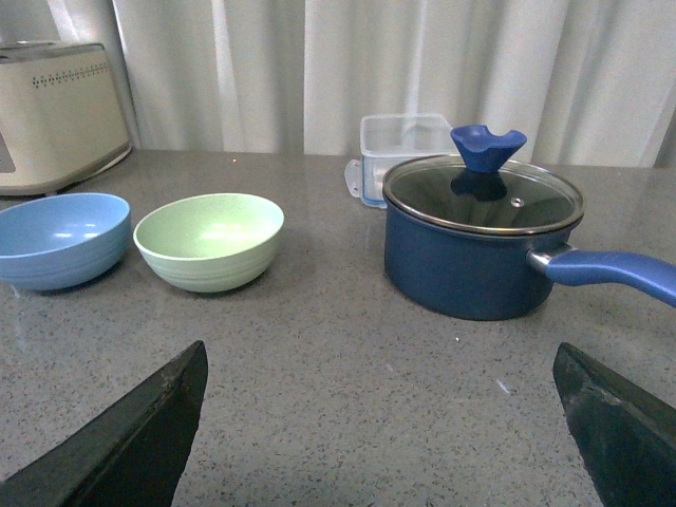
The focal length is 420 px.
Of the dark blue lidded pot at (481, 247) and the green bowl at (209, 239), the fingers are closer to the dark blue lidded pot.
